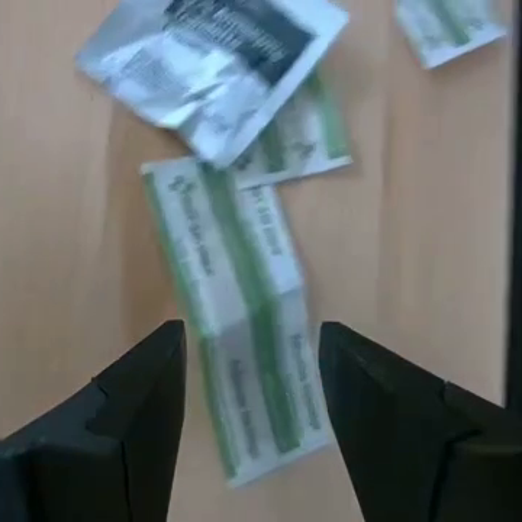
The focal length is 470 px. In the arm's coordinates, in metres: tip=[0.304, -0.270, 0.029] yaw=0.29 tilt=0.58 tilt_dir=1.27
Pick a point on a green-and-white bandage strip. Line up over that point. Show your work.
Green-and-white bandage strip: pixel (239, 313)
Spot straight below the gripper: (230, 344)
Offset right in the picture ≈ 0.002 m
Offset up in the picture ≈ 0.008 m
Picture right, in the arm's axes = (cos(yaw), sin(yaw)) = (cos(0.29), sin(0.29)) = (0.958, 0.286)
Picture up, in the arm's axes = (-sin(yaw), cos(yaw)) = (-0.286, 0.958)
Move = offset right × picture right + offset up × picture up = 0.002 × (0.958, 0.286) + 0.008 × (-0.286, 0.958) = (0.000, 0.008) m
Goal = tip + move = (0.304, -0.270) + (0.000, 0.008) = (0.304, -0.262) m
Length of the move = √(0.000² + 0.008²) = 0.008 m
Lined up before the move (within 0.02 m)? 0.008 < 0.02, so yes
